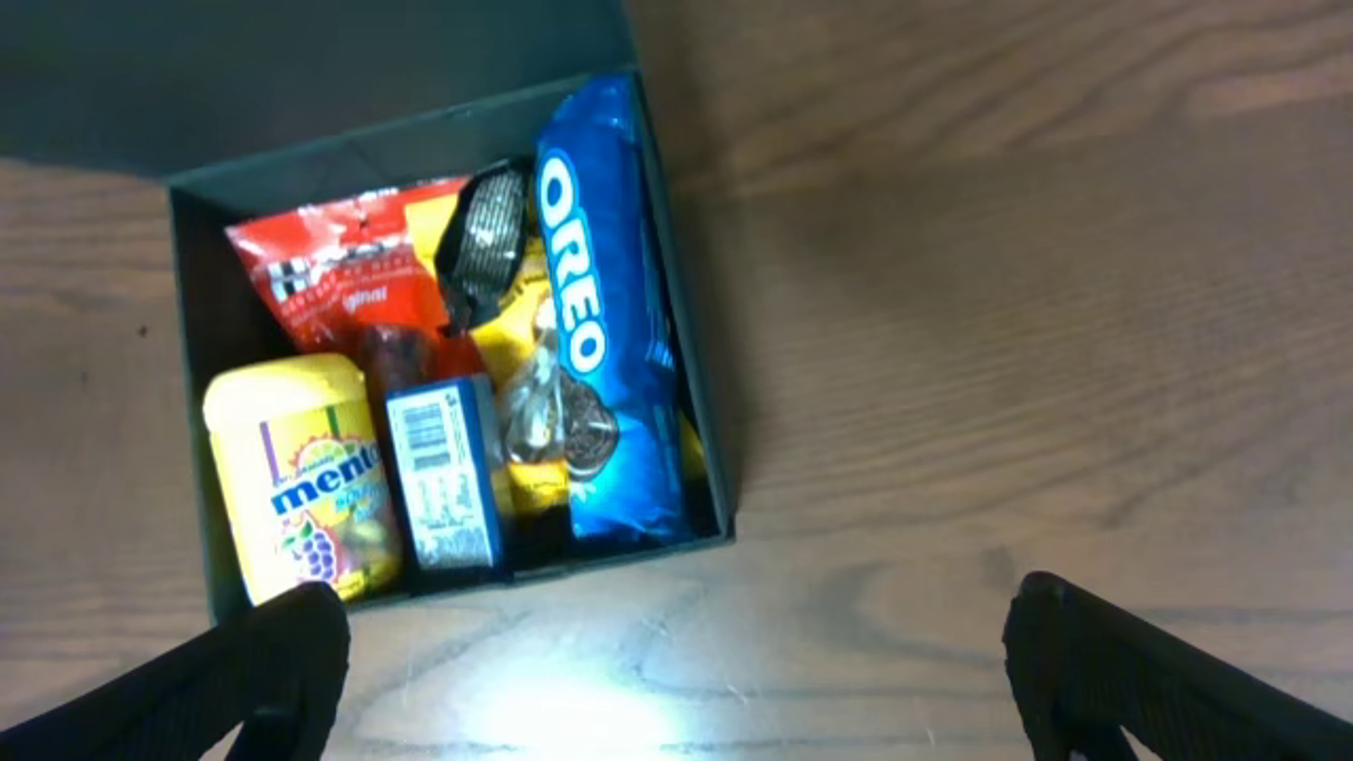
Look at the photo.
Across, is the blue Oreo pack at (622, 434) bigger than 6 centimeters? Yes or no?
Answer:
no
